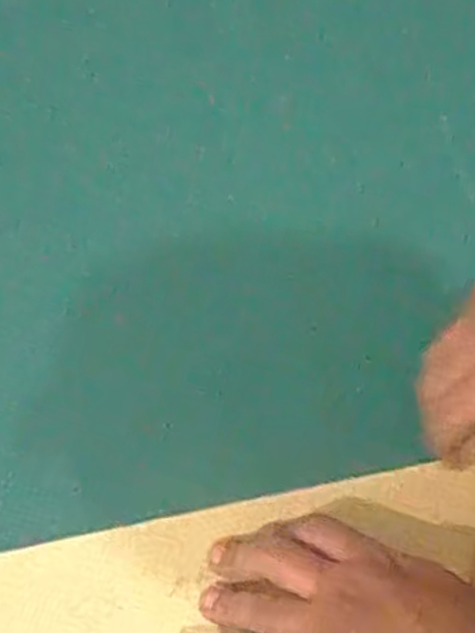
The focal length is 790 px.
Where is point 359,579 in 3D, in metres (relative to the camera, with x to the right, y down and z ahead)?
(0.056, 0.117, 0.366)

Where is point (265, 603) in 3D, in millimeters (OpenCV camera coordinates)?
(14, 135, 390)

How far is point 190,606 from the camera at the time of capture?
424mm

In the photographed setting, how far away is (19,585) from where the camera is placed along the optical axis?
428mm

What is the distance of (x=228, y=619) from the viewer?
1.325 feet

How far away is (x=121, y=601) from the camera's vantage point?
42.6 cm

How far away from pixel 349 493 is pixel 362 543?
0.059m

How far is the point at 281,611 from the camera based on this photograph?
378mm

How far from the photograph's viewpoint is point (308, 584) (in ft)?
1.233

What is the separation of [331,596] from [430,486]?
0.356ft

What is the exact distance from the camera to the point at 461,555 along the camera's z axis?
0.422 meters

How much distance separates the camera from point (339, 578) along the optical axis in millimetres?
371

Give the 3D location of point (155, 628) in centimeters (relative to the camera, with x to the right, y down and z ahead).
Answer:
(-4.1, 15.7, 42.1)

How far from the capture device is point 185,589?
426mm

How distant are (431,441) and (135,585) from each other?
17.2cm
